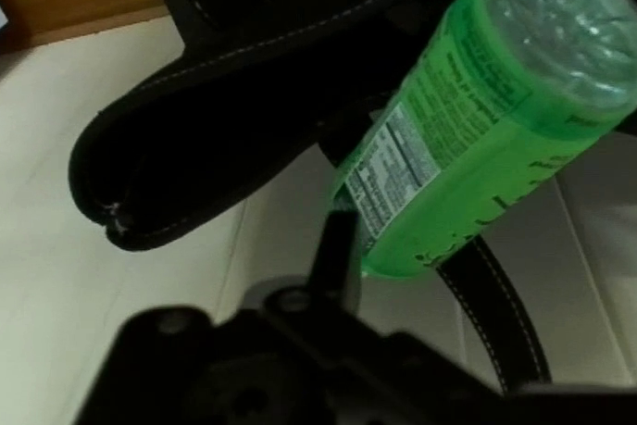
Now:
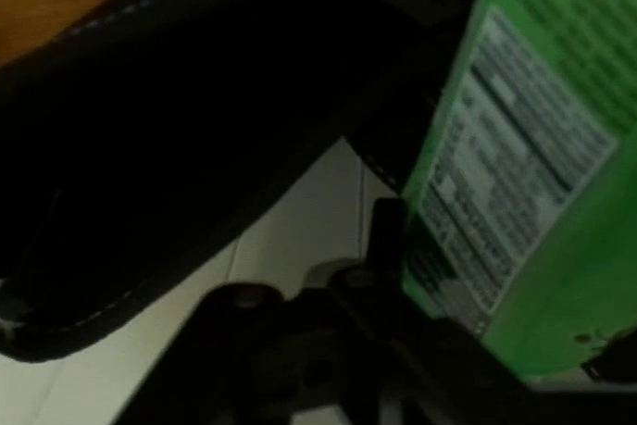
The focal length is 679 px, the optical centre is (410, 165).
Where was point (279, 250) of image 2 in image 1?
[279, 194]
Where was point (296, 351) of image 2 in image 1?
on the gripper
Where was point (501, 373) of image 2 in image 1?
on the gripper
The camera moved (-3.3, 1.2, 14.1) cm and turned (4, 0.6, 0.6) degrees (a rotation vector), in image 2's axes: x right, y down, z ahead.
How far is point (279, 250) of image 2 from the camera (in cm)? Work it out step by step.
In image 1: (279, 194)
Lens distortion: small
Corrected for the turn = (279, 194) rotated by (-4, -0.6, -0.6) degrees = (271, 243)
Disparity in x = 271 - 279 = -8 px, too small to triangulate
Estimated depth ≈ 42.9 cm
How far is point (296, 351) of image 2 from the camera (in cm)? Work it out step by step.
In image 1: it moves with the camera, so can't triangulate
Estimated depth ≈ 11.3 cm
